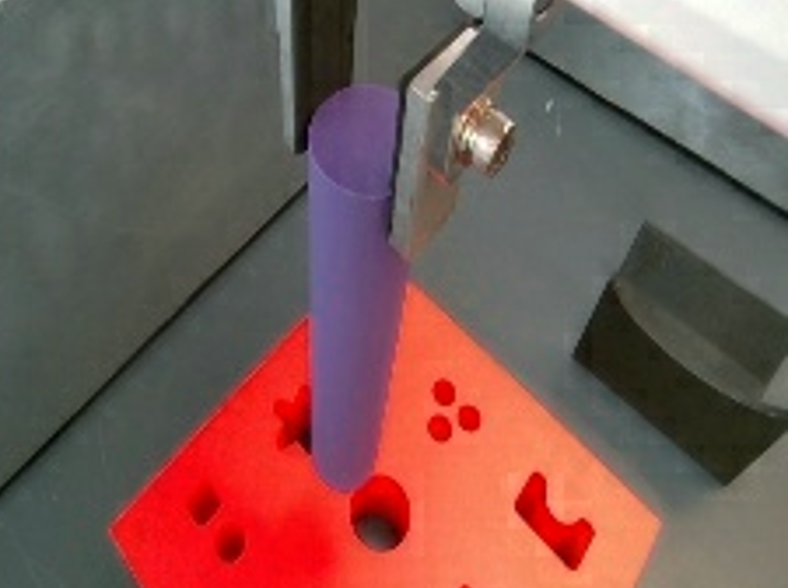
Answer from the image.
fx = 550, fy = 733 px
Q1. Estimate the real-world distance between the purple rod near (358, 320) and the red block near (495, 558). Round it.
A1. The vector from the purple rod near (358, 320) to the red block near (495, 558) has a length of 19 centimeters.

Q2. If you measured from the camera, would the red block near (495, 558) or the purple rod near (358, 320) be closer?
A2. Depth-wise, of the red block near (495, 558) and the purple rod near (358, 320), the nearer is the purple rod.

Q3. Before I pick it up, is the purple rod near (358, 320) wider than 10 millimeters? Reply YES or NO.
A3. YES.

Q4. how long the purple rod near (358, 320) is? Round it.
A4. End to end, the purple rod near (358, 320) spans about 16 centimeters.

